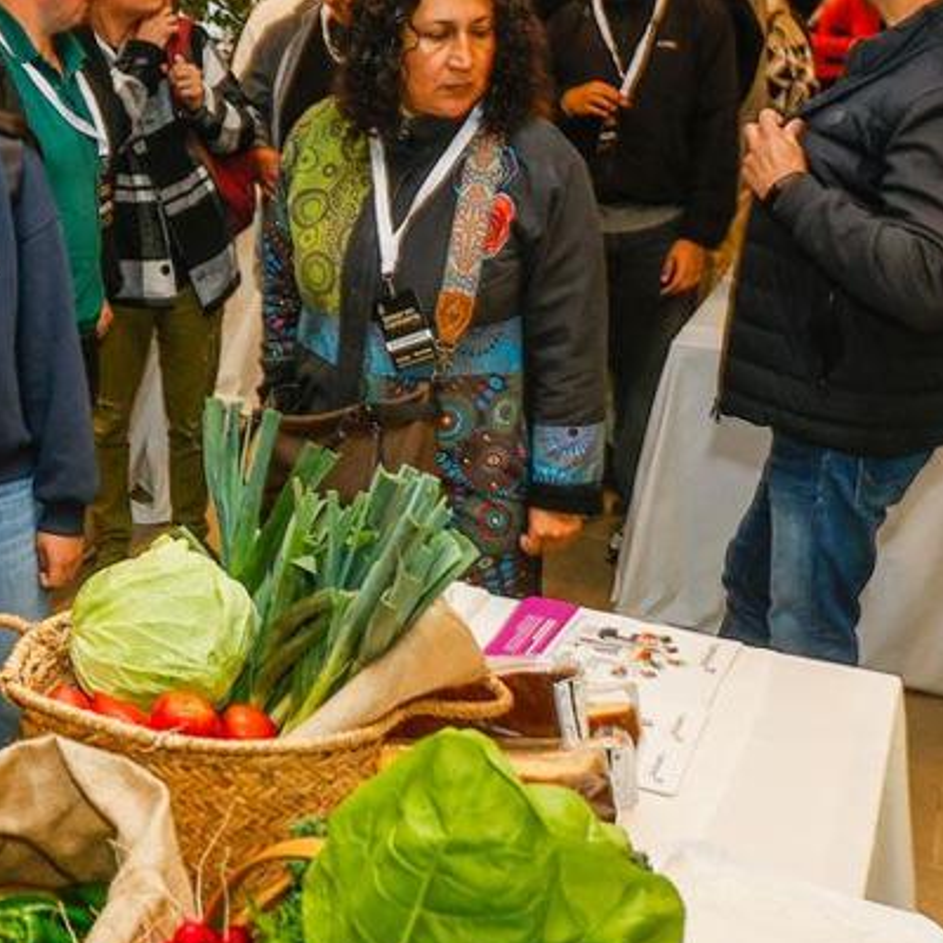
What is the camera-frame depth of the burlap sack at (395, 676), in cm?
137.8
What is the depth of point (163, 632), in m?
1.391
